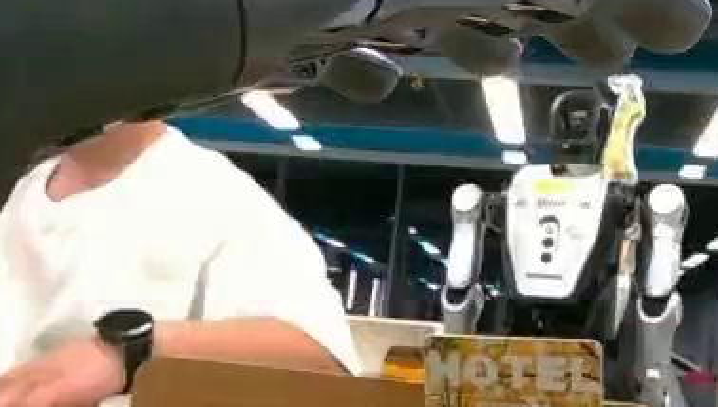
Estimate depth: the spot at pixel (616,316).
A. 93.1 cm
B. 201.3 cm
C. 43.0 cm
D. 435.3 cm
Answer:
B. 201.3 cm
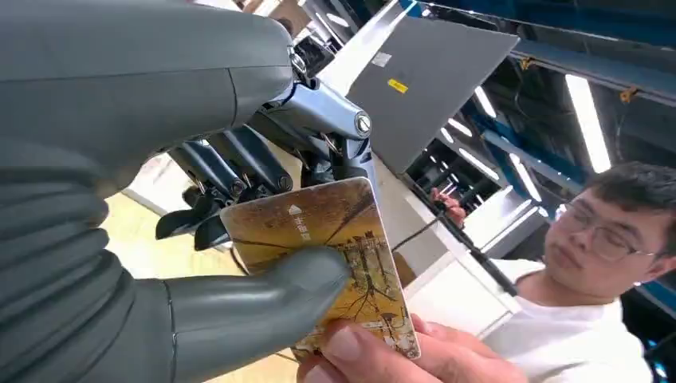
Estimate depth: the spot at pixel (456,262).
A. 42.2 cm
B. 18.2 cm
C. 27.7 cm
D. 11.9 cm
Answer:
A. 42.2 cm
